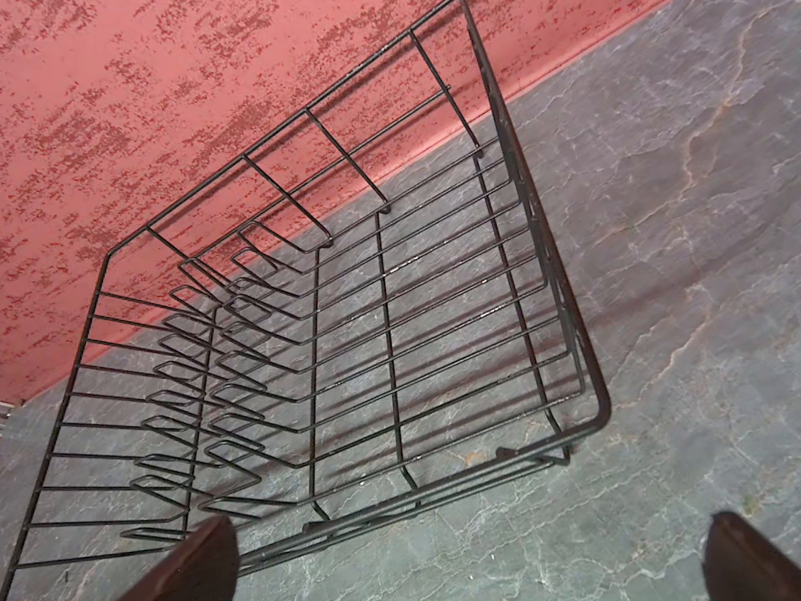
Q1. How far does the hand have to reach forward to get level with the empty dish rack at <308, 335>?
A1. 13.0 inches

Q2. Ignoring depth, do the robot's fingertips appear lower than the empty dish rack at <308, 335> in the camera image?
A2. Yes

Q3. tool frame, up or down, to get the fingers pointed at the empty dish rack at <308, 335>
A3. Down

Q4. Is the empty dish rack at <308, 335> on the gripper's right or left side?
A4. Left

